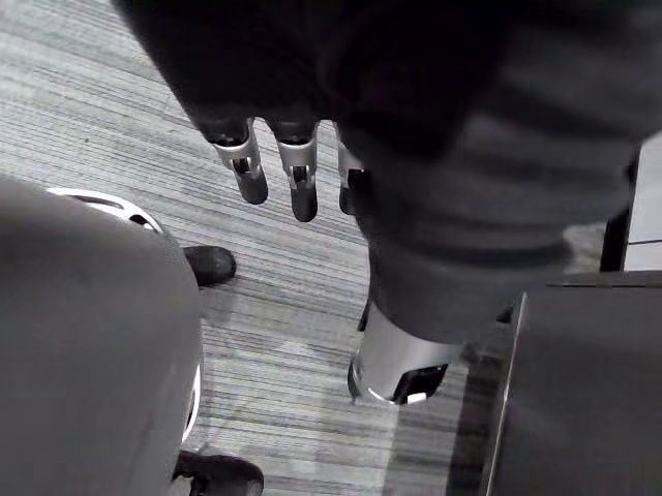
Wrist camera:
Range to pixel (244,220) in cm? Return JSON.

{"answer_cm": 57.7}

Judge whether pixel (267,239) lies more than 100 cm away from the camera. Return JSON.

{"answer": false}

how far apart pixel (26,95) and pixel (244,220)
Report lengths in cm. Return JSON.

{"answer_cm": 39.1}

